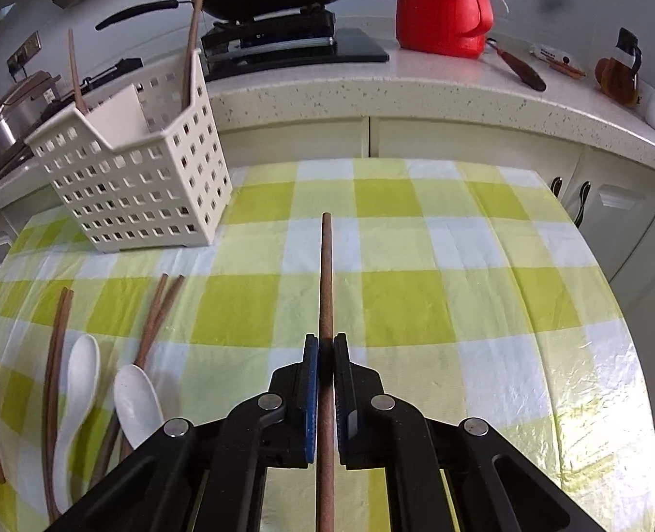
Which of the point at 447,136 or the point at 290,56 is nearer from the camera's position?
the point at 447,136

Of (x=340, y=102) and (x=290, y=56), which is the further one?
(x=290, y=56)

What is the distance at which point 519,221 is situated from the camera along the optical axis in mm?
234

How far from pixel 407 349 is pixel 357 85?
214mm

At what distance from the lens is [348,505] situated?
11.3cm

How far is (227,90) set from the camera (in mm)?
230

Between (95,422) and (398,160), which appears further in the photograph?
(398,160)

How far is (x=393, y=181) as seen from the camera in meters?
0.28

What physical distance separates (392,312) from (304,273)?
0.07 metres

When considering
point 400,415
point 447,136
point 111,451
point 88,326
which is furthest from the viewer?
point 447,136

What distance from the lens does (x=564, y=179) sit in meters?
0.30

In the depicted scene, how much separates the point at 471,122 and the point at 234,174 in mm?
254

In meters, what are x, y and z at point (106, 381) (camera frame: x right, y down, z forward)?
(-0.158, 0.082, 0.158)

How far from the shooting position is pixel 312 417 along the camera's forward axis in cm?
7.5

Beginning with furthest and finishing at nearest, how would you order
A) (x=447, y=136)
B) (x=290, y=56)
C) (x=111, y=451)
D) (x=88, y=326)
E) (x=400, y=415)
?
(x=290, y=56), (x=447, y=136), (x=88, y=326), (x=111, y=451), (x=400, y=415)

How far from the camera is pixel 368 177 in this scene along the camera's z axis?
28.3 centimetres

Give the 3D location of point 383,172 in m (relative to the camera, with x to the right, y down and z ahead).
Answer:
(0.057, -0.094, 0.287)

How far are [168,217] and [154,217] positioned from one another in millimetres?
13

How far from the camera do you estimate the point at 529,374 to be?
14.7 cm

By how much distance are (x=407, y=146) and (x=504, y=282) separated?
0.583 feet

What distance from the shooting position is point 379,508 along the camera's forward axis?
11.1 centimetres

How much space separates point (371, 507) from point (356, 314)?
11.7 cm

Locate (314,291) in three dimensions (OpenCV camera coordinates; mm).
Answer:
(-9, 17, 200)
